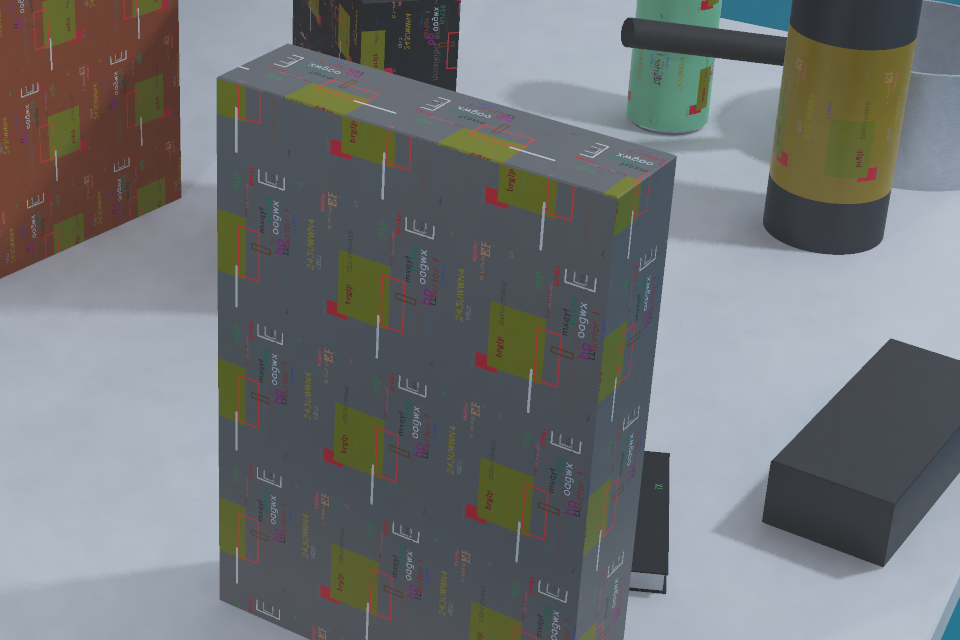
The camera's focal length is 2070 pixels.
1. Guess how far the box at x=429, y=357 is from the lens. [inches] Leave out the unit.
36.6
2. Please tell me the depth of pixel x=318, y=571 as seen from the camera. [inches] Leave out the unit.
40.3
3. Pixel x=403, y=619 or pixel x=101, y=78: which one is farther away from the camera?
pixel x=101, y=78
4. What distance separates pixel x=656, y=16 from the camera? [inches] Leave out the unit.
62.8
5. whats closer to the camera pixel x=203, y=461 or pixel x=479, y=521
pixel x=479, y=521
